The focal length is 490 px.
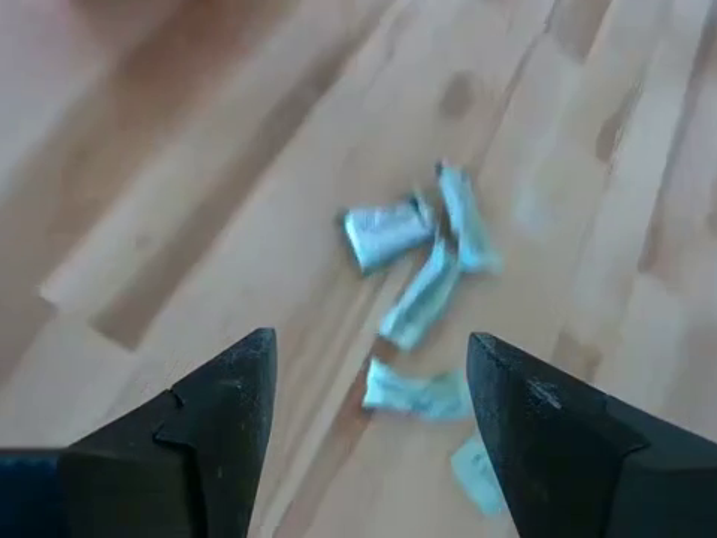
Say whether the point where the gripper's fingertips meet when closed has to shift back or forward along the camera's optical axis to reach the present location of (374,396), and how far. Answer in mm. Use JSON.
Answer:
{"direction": "forward", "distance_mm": 111}

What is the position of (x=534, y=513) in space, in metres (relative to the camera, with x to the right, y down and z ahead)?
(0.030, 0.042, 0.083)

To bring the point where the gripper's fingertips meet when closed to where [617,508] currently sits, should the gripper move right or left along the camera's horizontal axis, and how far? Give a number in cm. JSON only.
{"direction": "right", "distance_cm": 2.8}

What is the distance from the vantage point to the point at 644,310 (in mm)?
310

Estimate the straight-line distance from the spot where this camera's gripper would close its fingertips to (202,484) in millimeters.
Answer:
53

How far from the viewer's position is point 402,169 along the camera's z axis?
0.885ft

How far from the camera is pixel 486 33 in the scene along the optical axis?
1.075 feet

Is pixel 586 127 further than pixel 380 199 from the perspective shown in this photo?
Yes

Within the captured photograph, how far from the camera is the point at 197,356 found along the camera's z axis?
20.2 centimetres

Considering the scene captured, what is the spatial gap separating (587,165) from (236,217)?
237 millimetres

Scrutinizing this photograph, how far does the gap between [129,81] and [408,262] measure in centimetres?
16.3

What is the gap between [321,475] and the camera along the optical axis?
0.683 feet

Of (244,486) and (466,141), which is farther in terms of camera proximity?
(466,141)

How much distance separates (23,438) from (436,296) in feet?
0.615

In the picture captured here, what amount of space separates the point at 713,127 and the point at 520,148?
20.4cm

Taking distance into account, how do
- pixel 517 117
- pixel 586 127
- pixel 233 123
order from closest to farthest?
1. pixel 233 123
2. pixel 517 117
3. pixel 586 127

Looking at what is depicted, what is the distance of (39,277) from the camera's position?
7.38 inches

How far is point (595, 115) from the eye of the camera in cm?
34.5

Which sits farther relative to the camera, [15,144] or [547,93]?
[547,93]

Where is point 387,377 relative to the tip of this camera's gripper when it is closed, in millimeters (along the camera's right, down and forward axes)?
(8, 30, 114)

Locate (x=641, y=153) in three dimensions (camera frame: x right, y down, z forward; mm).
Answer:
(201, -82, 353)

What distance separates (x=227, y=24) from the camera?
0.833ft

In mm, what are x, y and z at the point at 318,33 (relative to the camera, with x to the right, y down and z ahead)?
(-23, -134, 275)

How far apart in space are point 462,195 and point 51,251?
203mm

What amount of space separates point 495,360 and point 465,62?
0.267 meters

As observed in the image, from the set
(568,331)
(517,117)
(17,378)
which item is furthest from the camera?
(517,117)

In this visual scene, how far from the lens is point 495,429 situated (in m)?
0.097
